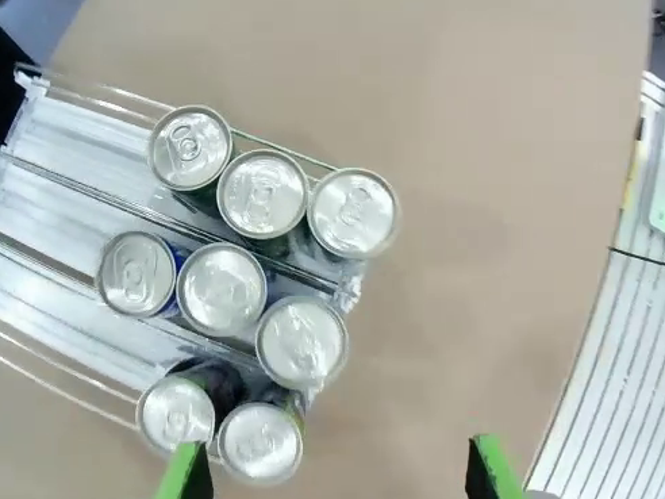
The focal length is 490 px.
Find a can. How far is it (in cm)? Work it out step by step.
Location: (135, 279)
Endpoints: (132, 316), (147, 233)
Apparent span = sqrt((147 - 132)**2 + (316 - 233)**2) = 84 px
Physical span ~ 4.9 cm
Depth = focal length * physical span / apparent span = 490 * 4.9 / 84 = 28.6 cm
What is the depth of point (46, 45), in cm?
127.5
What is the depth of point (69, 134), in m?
0.391
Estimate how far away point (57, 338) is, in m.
0.392
